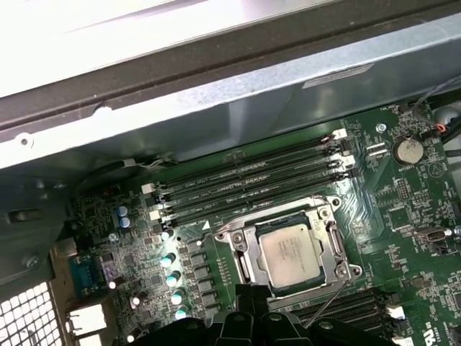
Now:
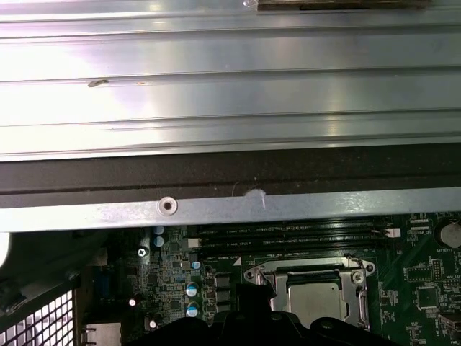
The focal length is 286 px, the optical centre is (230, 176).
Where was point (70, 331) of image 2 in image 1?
[53, 320]
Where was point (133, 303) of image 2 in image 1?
[114, 285]
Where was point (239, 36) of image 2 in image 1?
[163, 11]
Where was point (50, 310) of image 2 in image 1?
[20, 301]
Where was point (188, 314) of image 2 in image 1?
[169, 285]
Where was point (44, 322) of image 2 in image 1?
[15, 313]
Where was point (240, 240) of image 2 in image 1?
[203, 203]
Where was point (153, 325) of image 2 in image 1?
[137, 302]
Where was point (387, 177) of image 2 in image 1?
[224, 66]
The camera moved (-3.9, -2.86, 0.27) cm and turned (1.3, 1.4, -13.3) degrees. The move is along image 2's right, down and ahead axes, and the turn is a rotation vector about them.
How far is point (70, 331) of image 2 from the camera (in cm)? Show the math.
In image 1: (53, 320)
Lens distortion: small
With the camera's turn undone = (53, 320) rotated by (-1.3, -1.4, 13.3) degrees = (11, 284)
Shift in x = 11 - 70 = -59 px
Pixels from centre = 11 - 230 = -219 px
Depth = (focal length * move right - pixels from centre * move ahead) / shift = (286 * (-3.9) - (-219) * 0.27) / (-59) = (-1115.4 - (-59.13)) / (-59) = -1056.27 / (-59) = 17.9 cm
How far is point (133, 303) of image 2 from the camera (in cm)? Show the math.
In image 1: (114, 285)
Lens distortion: small
With the camera's turn undone = (114, 285) rotated by (-1.3, -1.4, 13.3) degrees = (82, 263)
Shift in x = 82 - 133 = -51 px
Pixels from centre = 82 - 230 = -148 px
Depth = (focal length * move right - pixels from centre * move ahead) / shift = (286 * (-3.9) - (-148) * 0.27) / (-51) = (-1115.4 - (-39.96)) / (-51) = -1075.44 / (-51) = 21.1 cm
